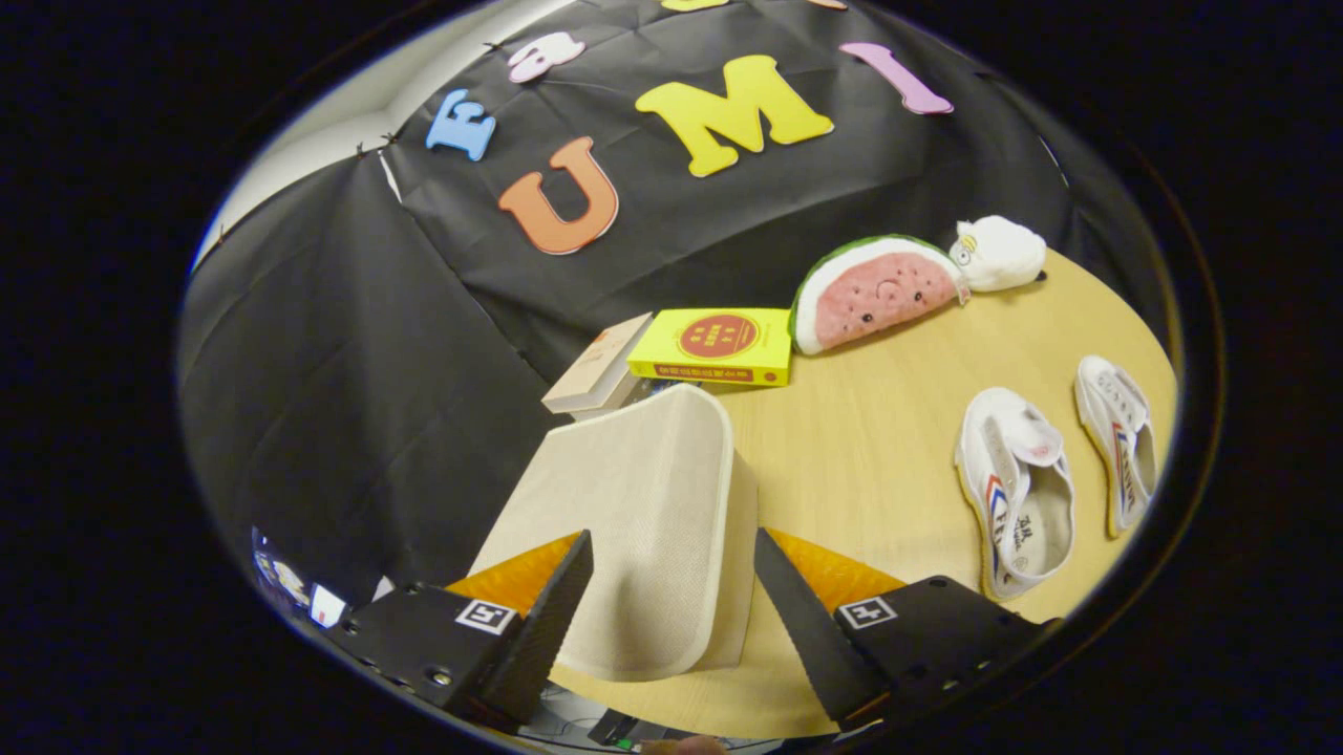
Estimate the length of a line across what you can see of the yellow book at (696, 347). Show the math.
Actual span ≈ 25.1 cm
Edges: (635, 347), (790, 347)
Span in pixels = 790 - 635 = 155 px
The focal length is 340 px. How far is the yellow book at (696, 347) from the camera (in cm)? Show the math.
Distance = focal length × actual span / span in pixels = 340 × 25.1 / 155 = 55.1 cm
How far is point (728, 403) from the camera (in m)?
0.527
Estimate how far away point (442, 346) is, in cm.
79.1
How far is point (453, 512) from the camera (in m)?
0.748
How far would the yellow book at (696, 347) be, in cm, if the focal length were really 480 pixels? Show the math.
Distance = focal length × actual span / span in pixels = 480 × 25.1 / 155 = 77.7 cm
